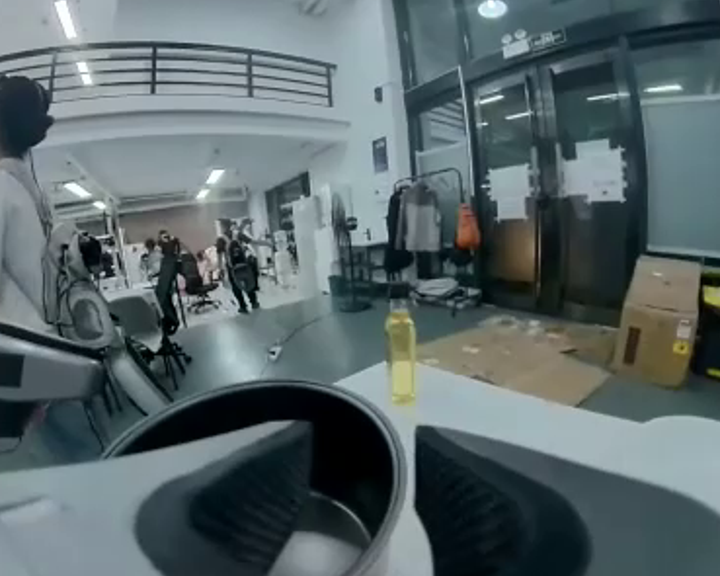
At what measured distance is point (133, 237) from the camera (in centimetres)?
515.6

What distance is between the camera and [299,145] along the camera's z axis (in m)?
4.273

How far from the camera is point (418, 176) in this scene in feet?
11.079

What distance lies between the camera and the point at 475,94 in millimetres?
2699

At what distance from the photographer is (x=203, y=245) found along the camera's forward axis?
236.21 inches

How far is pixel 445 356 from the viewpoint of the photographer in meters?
2.114

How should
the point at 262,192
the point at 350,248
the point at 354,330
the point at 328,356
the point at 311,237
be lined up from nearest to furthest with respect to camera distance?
the point at 328,356 → the point at 354,330 → the point at 350,248 → the point at 311,237 → the point at 262,192

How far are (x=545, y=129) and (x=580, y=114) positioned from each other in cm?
35.4

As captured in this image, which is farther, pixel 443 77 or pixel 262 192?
pixel 262 192

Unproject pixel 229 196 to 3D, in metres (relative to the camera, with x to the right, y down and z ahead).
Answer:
(-2.954, -2.063, 6.122)

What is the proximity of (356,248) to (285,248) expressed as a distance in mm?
2483

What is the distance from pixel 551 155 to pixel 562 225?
0.665m

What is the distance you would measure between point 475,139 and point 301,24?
333.0 centimetres

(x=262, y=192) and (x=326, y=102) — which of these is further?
(x=262, y=192)

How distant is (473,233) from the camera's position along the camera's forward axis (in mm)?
2715

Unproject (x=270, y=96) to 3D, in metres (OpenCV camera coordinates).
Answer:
(-1.259, -2.665, 3.554)

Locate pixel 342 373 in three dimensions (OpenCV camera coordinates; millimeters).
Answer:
(-126, 615, 2046)

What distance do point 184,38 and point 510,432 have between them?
4.752 m

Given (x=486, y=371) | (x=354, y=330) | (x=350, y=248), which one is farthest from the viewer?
(x=350, y=248)

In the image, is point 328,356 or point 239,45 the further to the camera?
point 239,45

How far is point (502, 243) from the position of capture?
2906mm

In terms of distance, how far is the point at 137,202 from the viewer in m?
5.101

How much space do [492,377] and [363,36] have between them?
4505 millimetres
